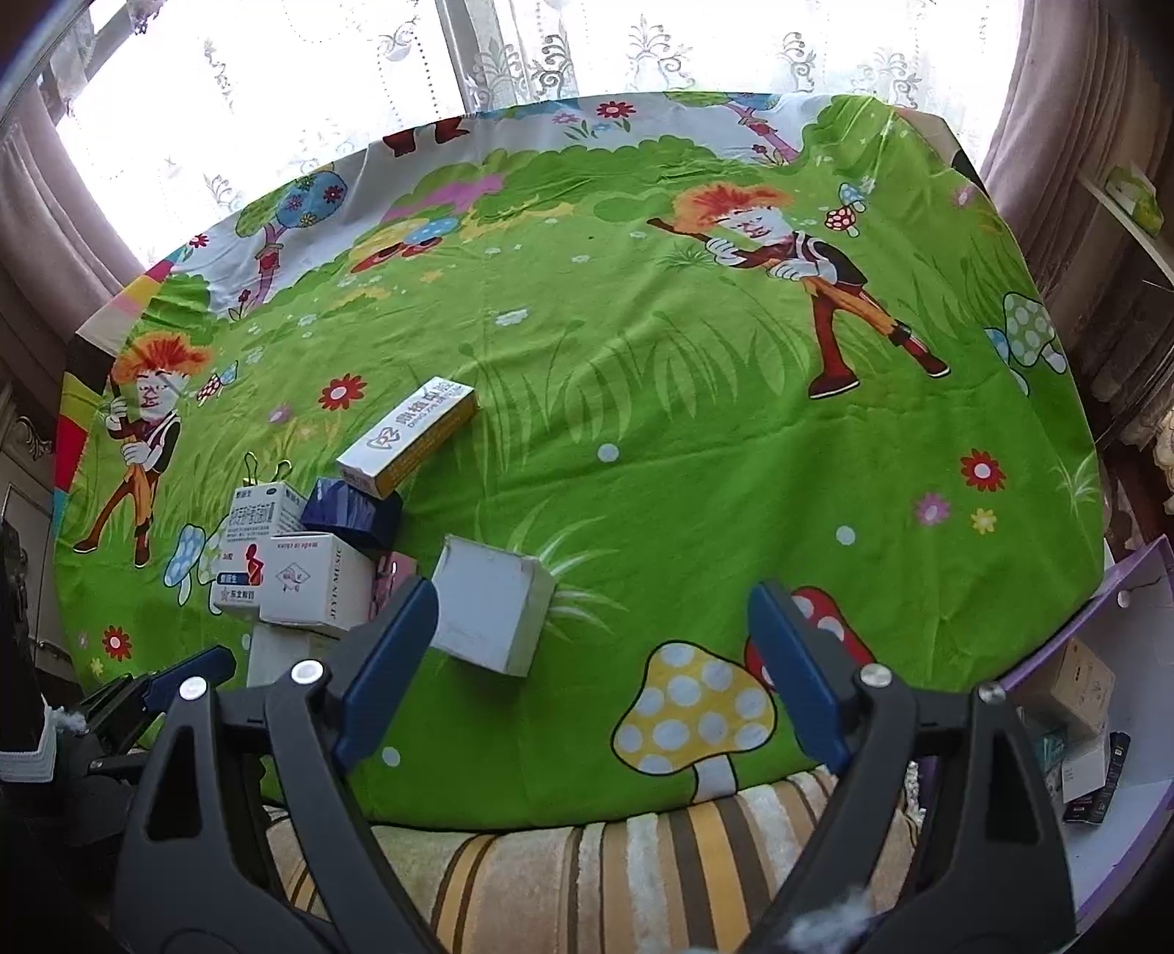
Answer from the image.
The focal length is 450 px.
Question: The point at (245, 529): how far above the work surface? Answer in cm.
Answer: 4.1 cm

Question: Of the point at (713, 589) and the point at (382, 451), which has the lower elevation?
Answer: the point at (713, 589)

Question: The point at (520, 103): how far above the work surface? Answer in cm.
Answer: 5.8 cm

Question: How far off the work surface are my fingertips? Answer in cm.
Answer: 6.1 cm

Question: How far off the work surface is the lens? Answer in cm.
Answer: 19.0 cm

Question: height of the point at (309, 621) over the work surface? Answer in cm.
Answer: 4.1 cm

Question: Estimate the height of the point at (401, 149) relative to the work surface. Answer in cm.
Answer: 5.5 cm

